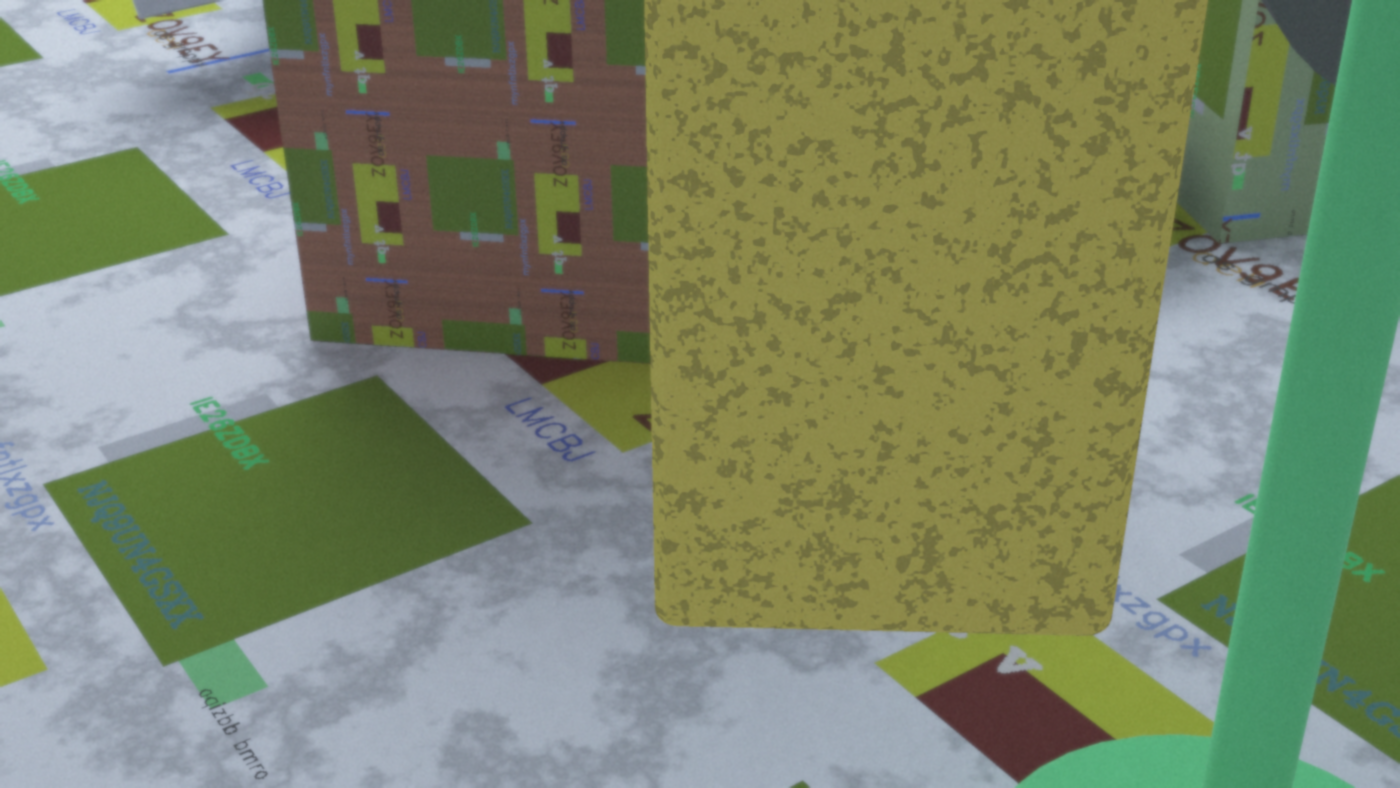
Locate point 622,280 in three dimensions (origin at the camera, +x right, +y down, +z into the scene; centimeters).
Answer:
(-3.2, -4.7, 73.6)

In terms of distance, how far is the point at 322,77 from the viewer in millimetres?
707

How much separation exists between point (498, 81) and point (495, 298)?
0.322 feet

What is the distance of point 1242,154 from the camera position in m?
0.824

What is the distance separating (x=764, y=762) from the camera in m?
0.547

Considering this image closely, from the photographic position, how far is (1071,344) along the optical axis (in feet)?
0.797

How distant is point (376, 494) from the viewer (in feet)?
2.209

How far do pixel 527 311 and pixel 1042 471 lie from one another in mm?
513

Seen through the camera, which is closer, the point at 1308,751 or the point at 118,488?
the point at 1308,751

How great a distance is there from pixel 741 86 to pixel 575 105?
0.481 meters

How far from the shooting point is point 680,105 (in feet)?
0.744

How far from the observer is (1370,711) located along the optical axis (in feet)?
1.854

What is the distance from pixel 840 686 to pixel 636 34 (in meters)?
0.265

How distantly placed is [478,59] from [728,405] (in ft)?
1.547

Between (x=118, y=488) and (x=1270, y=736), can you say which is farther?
(x=118, y=488)

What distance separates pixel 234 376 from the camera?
2.459ft

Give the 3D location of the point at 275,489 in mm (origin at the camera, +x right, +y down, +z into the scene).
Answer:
(-163, 37, 677)

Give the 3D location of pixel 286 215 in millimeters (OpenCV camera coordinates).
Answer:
(-207, -90, 884)

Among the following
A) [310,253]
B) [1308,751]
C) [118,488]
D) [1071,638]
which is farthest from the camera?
[310,253]

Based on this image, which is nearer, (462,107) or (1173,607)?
(1173,607)

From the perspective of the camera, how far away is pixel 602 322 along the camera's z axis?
74.8 cm

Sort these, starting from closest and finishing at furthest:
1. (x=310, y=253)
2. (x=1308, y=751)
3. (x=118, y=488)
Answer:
(x=1308, y=751)
(x=118, y=488)
(x=310, y=253)

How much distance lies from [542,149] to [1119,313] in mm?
492
